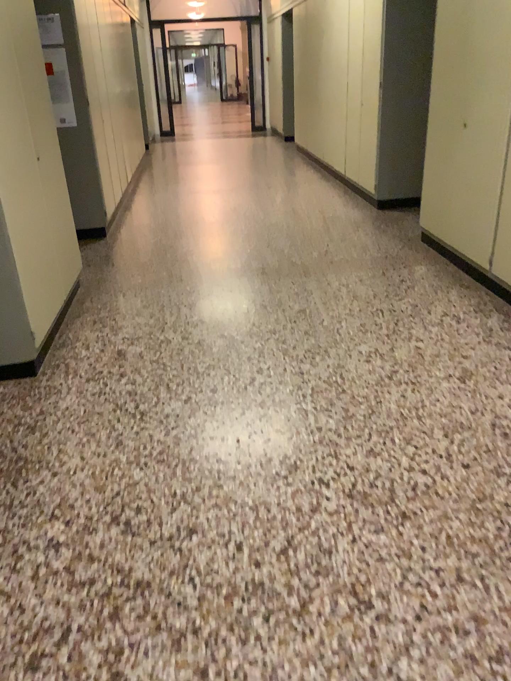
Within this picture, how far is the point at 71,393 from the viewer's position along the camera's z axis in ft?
8.79

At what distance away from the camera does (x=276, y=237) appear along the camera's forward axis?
488 centimetres

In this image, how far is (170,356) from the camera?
118 inches

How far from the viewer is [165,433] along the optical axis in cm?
235

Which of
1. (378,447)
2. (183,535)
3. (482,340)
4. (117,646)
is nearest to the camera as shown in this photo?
(117,646)

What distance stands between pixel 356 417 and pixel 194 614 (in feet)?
3.68

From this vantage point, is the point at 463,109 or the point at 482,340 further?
the point at 463,109

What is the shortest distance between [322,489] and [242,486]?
0.28m

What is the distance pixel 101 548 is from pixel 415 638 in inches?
37.8

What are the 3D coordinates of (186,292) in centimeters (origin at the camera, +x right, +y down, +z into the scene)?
(-46, -27, 379)

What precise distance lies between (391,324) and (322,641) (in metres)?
2.04

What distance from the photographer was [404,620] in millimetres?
1528

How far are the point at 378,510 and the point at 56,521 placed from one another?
42.7 inches

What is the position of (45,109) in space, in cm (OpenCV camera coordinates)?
(-107, -115, 290)

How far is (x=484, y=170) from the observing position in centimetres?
340

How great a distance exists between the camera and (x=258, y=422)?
2.40m

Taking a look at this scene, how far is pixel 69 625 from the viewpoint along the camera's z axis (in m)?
1.55

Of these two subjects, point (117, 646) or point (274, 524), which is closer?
point (117, 646)

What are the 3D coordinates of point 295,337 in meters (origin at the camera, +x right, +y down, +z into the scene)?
(0.23, 0.03, 3.13)

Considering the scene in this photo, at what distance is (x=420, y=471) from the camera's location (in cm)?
207

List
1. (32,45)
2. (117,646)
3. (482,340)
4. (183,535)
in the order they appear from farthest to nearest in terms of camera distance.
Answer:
1. (482,340)
2. (32,45)
3. (183,535)
4. (117,646)

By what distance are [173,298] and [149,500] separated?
193 cm

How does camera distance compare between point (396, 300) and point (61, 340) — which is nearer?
point (61, 340)
